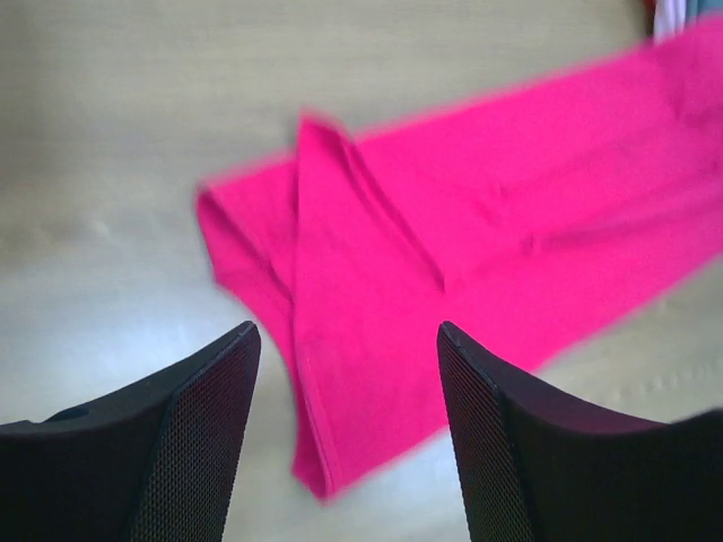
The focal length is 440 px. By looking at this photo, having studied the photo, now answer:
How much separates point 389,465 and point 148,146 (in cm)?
28.6

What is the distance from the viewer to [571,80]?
1.446 ft

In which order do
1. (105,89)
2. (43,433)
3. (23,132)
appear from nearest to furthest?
(43,433), (23,132), (105,89)

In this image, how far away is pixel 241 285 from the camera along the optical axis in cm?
30.9

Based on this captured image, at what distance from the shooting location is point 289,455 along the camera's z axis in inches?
11.91

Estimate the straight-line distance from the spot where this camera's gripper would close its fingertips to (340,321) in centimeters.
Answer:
17.4

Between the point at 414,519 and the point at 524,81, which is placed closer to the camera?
the point at 414,519

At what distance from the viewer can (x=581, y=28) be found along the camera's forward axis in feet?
1.523

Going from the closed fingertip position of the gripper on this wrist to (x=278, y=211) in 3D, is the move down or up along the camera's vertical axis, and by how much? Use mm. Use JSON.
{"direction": "up", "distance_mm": 66}

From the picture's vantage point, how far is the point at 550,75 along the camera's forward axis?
1.439 ft

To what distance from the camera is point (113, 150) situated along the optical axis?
30.5 cm

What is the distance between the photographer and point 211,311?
1.001 ft

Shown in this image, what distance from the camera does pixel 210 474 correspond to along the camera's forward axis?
0.343 ft

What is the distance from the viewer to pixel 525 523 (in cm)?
7.1

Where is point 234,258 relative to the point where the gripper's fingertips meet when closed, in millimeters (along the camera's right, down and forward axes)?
(-85, -32, 162)

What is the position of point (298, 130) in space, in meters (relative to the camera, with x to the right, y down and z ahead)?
(-0.052, -0.115, 0.348)

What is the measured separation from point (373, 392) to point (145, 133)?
0.810 ft

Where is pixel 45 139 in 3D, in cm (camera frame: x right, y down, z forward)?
(-21.4, -9.2, 29.4)

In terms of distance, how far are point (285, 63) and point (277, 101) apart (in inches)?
1.37

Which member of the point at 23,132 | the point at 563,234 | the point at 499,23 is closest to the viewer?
the point at 23,132

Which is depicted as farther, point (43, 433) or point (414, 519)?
point (414, 519)

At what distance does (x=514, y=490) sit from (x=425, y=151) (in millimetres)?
330

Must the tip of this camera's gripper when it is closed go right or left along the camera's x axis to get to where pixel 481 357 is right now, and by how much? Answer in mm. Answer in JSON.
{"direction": "right", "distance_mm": 35}

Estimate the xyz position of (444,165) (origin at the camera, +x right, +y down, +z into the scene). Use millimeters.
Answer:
(68, -94, 375)

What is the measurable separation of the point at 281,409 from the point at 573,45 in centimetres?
45.7

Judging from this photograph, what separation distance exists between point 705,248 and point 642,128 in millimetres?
142

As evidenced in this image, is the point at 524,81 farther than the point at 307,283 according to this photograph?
Yes
